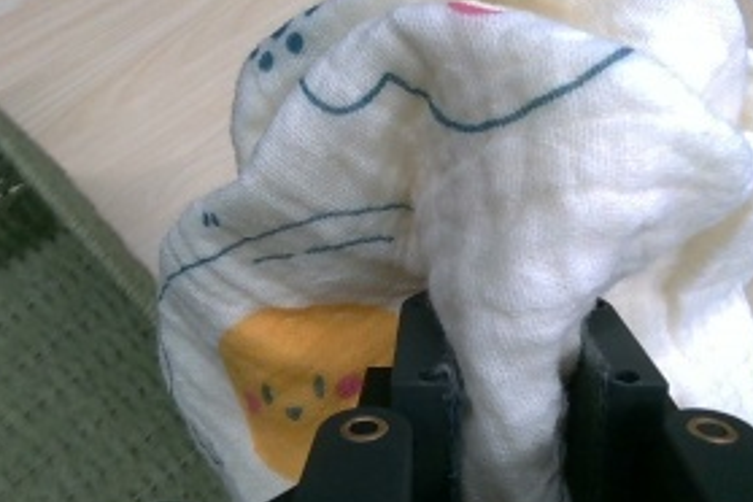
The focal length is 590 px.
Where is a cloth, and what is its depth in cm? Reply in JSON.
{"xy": [524, 141], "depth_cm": 7.6}
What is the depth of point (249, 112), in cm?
11.4
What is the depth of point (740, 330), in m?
0.116
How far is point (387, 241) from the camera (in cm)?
9.6
